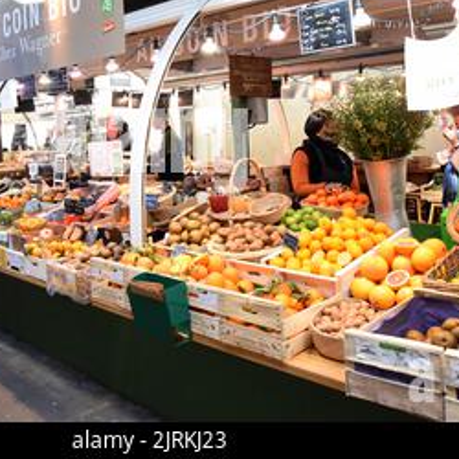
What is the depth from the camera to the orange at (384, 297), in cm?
230.9
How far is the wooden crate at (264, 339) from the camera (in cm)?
227.5
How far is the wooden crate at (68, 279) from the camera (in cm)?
338.2
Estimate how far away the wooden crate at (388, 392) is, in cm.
179.8
